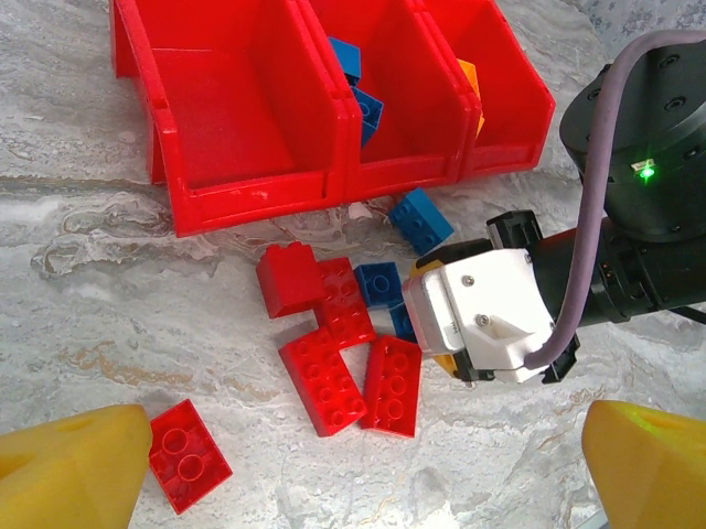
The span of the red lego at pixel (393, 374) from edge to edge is 4 cm.
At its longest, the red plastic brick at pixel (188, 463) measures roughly 5 cm.
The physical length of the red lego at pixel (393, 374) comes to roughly 6 cm.
